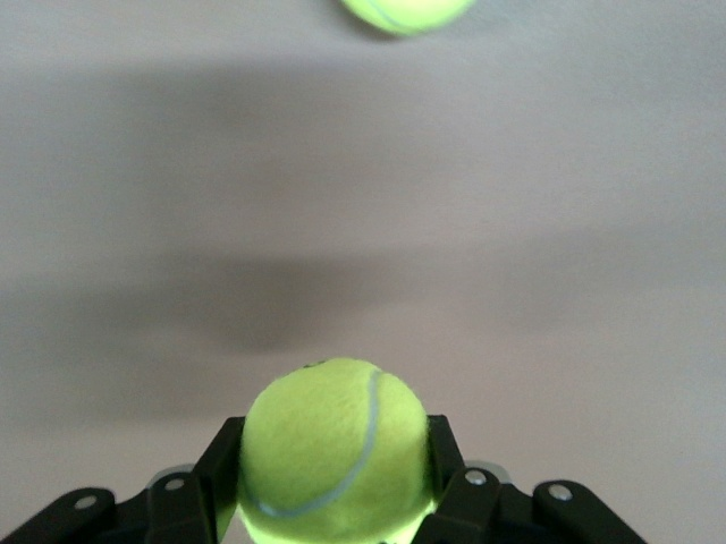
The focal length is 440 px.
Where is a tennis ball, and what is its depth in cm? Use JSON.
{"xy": [334, 456], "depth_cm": 12.2}
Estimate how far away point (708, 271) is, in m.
0.269
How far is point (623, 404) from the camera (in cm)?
32.3
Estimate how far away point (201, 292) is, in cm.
27.2
